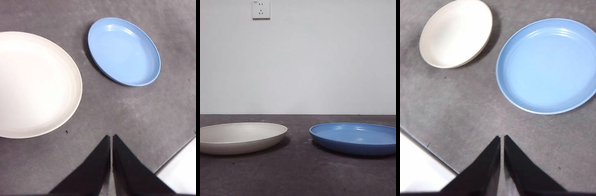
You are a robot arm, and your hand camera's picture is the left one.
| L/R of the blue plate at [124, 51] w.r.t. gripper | right |
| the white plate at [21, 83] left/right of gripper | left |
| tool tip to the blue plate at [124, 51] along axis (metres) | 0.398 |
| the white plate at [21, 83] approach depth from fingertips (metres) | 0.225 |
